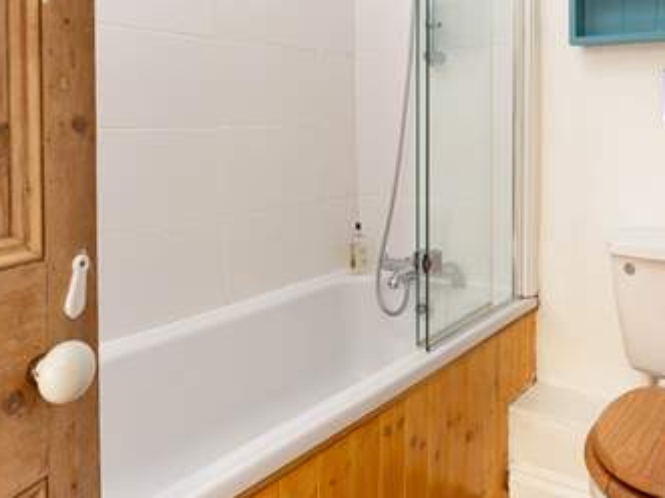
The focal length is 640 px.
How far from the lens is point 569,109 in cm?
174

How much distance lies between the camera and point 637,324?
1.49 m

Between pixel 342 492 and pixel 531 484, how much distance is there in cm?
77

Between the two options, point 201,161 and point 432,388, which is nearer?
point 432,388

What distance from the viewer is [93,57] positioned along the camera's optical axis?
2.33 feet

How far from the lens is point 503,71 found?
1756mm

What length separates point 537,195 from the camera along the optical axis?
1856mm

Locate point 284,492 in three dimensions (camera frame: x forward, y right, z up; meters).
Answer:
(1.17, -0.07, -0.41)

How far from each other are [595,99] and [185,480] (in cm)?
138

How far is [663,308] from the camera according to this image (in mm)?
1437

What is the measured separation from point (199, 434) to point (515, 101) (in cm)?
129

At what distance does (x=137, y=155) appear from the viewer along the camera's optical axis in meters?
1.76

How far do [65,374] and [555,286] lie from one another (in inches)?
59.9

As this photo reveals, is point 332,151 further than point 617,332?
Yes

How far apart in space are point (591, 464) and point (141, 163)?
1.31 metres

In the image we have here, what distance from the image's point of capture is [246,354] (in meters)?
2.01

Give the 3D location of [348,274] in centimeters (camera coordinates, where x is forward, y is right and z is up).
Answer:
(232, 7, -8)

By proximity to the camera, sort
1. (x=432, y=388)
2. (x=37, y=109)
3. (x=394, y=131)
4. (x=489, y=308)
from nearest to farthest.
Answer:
(x=37, y=109)
(x=432, y=388)
(x=489, y=308)
(x=394, y=131)

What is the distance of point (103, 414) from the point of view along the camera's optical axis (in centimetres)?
169

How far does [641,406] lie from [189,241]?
1.25 meters

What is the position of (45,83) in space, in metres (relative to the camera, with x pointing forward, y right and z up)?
(0.65, -0.27, 0.16)

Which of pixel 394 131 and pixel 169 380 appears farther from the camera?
pixel 394 131

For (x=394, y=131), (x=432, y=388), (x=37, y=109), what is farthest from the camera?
(x=394, y=131)
